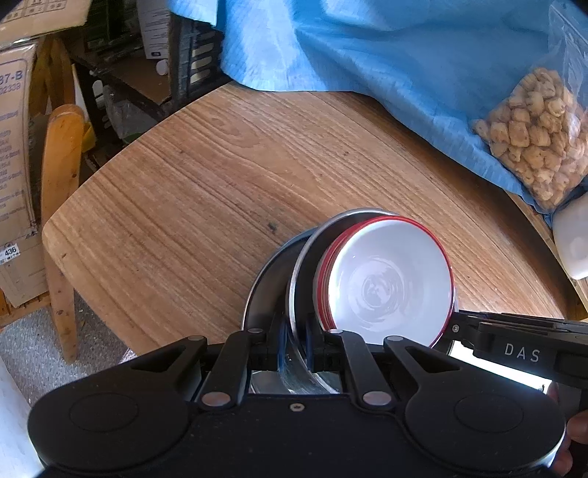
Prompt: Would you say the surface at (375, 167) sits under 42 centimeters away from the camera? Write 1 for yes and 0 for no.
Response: 1

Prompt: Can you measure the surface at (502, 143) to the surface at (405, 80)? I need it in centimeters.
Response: 14.4 centimeters

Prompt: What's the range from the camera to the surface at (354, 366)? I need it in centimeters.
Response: 7.6 centimeters

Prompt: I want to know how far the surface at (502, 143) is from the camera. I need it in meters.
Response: 0.248 meters

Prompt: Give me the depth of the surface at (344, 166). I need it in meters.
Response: 0.276 meters

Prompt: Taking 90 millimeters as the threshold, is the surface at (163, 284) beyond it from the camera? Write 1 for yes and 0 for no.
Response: 1

